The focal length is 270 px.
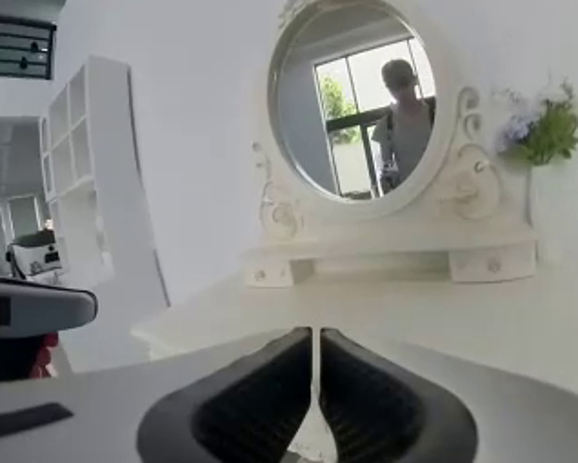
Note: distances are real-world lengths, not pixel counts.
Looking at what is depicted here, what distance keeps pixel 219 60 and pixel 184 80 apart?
0.751ft

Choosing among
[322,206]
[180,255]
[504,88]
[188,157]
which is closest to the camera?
[504,88]

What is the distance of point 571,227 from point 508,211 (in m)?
0.157

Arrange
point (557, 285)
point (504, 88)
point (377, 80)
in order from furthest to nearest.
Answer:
1. point (377, 80)
2. point (504, 88)
3. point (557, 285)

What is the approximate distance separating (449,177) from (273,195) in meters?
0.484

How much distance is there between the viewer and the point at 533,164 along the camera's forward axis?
427 mm

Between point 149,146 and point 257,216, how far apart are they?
78.5 cm

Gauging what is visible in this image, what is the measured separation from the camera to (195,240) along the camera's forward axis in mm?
1178

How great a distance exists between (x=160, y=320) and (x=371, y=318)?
1.636ft

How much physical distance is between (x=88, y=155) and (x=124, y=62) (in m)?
0.564

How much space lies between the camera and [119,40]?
132.8cm

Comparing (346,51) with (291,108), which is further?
(291,108)

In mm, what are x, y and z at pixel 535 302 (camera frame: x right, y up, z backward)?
(400, -133, -350)

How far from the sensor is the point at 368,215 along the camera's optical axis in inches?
26.43

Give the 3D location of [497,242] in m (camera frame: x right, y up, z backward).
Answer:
(0.384, -0.031, -0.428)

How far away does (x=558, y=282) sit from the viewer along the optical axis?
36.5 cm

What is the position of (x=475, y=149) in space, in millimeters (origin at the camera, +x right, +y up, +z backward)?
(408, 172, -500)

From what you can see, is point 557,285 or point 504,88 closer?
point 557,285

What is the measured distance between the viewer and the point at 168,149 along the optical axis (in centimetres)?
116.1

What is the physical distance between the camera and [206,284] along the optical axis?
1.213m

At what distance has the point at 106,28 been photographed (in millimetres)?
1421

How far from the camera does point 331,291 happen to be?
2.084ft

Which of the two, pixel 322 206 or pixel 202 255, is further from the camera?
pixel 202 255
